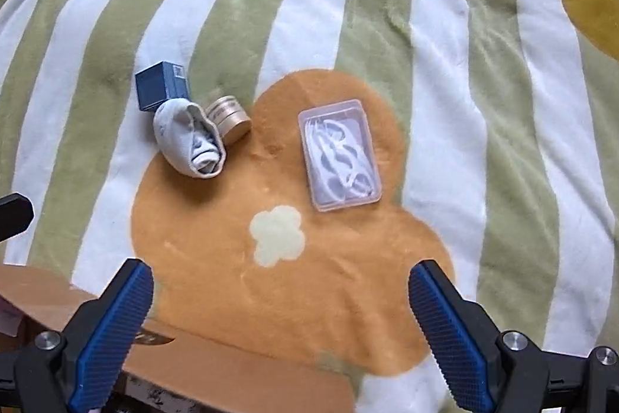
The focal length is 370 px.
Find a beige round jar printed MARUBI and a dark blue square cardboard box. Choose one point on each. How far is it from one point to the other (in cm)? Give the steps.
Beige round jar printed MARUBI: at (226, 113), depth ≈ 28.9 cm
Dark blue square cardboard box: at (160, 83), depth ≈ 29.8 cm
Offset across the image ≈ 6.6 cm
Depth offset = 29.8 − 28.9 = 0.9 cm
Total distance = √(offset across the image² + depth offset²) = √(6.6² + 0.9²) = 6.7 cm
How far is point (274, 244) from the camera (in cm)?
27.1
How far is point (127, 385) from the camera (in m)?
0.234
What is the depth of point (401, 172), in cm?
26.8
